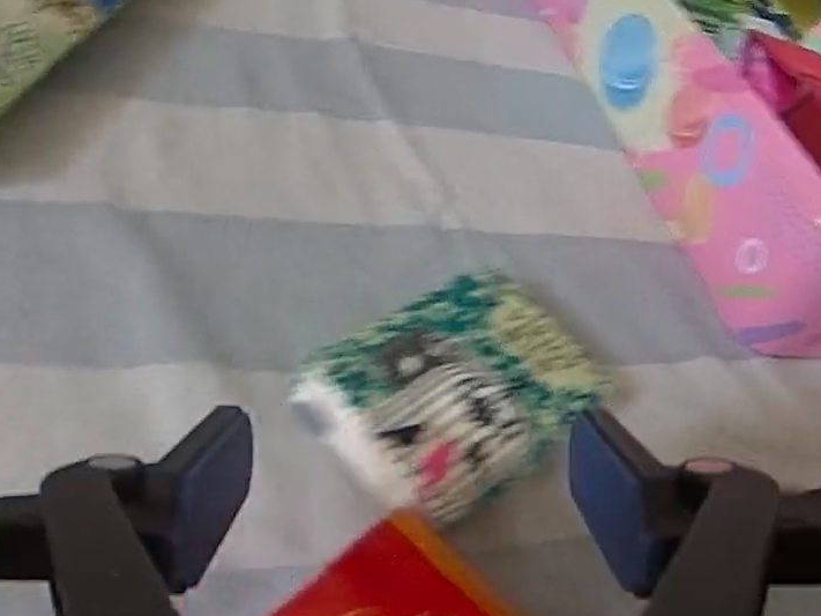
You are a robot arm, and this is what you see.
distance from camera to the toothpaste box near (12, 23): 258 mm
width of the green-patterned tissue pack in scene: 56 mm
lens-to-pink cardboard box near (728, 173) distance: 323 mm
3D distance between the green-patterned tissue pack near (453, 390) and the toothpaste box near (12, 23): 182 mm
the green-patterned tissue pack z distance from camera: 223 mm
